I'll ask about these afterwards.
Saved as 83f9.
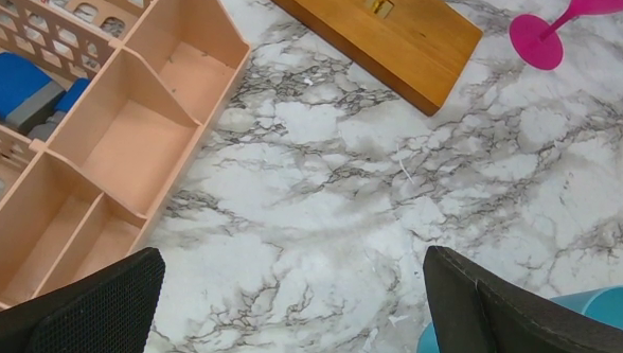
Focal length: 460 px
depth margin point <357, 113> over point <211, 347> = 0.107 m
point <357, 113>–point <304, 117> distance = 0.052 m
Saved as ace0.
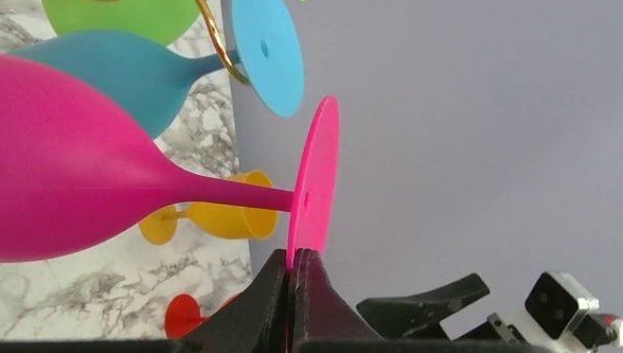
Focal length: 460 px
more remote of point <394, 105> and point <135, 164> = Point <394, 105>
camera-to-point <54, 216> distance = 0.148 m
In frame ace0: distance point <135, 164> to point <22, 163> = 0.033 m
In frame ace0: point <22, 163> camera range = 0.141 m
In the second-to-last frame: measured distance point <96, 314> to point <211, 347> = 0.240 m
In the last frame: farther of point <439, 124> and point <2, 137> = Point <439, 124>
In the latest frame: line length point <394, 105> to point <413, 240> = 0.228 m
